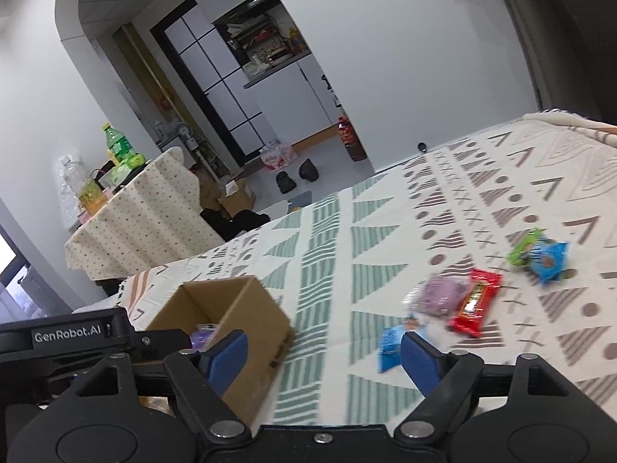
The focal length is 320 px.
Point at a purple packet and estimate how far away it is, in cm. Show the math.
Pixel: (440, 296)
Edges: (431, 315), (450, 278)
Apparent span = √((450 - 431)² + (315 - 278)²) = 42 px
Actual span ≈ 4.0 cm
Distance = focal length × actual span / apparent span = 320 × 4.0 / 42 = 30.5 cm
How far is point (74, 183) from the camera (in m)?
0.798
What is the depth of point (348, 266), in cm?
43.1
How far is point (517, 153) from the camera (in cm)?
39.1
